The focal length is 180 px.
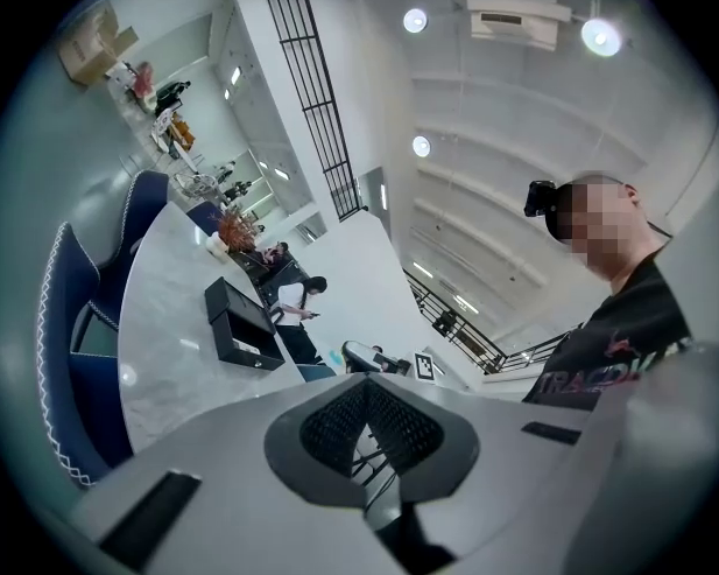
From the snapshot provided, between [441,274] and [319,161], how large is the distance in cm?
561.1

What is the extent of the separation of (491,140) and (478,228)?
2.434 m

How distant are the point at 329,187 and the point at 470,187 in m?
3.801

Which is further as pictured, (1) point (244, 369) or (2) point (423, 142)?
(2) point (423, 142)

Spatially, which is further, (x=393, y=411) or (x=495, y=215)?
(x=495, y=215)

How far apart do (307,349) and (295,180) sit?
4.193 metres

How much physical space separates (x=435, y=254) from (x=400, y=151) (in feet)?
12.758

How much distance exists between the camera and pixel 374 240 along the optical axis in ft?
14.201

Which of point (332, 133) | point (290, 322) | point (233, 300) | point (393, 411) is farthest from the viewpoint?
point (332, 133)

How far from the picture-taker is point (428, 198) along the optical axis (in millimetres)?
5315

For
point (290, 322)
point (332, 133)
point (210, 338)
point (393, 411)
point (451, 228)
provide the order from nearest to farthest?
point (393, 411) → point (210, 338) → point (290, 322) → point (332, 133) → point (451, 228)

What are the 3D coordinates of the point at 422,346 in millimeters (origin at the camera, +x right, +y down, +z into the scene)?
(1200, 1145, 3177)

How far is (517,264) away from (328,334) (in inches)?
209.85

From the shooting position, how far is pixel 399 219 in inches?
246.62

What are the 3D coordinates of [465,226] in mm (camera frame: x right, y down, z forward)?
(3258, -1870, 4772)

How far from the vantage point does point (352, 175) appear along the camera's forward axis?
168.16 inches

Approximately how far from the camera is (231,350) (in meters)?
0.354

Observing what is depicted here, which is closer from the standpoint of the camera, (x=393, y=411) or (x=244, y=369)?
(x=393, y=411)

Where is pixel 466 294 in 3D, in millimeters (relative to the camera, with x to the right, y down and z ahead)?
(3871, 261, 5783)

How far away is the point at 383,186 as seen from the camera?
5.198 metres

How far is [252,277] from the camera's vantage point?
221.7cm

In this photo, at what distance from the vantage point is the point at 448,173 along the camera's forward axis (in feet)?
13.684

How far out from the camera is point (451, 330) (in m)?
4.801
